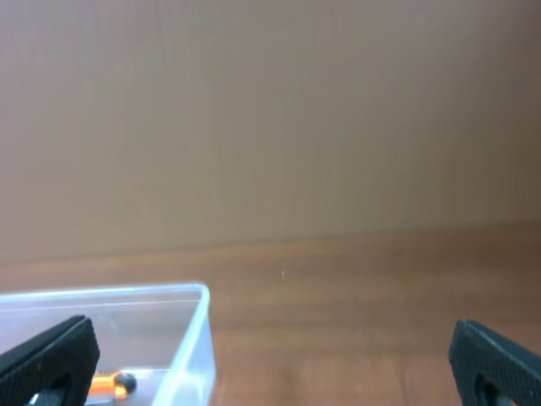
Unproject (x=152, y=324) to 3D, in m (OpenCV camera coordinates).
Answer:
(-0.119, 0.122, 0.369)

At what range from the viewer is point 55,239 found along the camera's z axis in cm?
70.2

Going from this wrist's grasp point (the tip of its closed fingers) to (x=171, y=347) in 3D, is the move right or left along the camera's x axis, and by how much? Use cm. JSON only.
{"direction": "left", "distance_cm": 10.2}

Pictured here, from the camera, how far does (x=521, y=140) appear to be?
21.21 inches

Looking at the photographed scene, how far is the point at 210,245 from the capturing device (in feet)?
2.183

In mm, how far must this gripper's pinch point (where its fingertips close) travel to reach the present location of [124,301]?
316

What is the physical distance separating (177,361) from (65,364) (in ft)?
0.650

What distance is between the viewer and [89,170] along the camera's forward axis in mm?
643

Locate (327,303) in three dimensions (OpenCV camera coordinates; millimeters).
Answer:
(71, 127, 458)

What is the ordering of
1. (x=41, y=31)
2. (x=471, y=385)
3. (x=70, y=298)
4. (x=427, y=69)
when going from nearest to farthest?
(x=471, y=385), (x=70, y=298), (x=427, y=69), (x=41, y=31)

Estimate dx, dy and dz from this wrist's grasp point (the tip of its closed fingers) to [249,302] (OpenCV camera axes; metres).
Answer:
(-0.029, 0.098, 0.390)

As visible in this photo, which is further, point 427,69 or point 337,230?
point 337,230

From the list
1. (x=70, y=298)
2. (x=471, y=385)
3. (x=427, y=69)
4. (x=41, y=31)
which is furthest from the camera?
(x=41, y=31)

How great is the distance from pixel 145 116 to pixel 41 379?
22.49 inches

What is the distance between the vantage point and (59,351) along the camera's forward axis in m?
0.079

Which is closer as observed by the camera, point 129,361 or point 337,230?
point 129,361

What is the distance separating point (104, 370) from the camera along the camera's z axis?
1.294 feet

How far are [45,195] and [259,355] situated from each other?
20.48 inches

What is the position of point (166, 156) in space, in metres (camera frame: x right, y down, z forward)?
(-0.175, -0.079, 0.615)

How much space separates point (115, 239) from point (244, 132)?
0.324 meters

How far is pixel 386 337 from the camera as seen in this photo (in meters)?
0.389

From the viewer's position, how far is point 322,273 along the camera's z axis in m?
0.529

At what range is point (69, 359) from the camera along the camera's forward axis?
83 mm

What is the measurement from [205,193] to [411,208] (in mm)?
344

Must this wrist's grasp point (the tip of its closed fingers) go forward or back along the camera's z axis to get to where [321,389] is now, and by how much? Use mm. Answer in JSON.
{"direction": "forward", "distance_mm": 243}

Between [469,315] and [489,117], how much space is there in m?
0.302

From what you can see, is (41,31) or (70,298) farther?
(41,31)
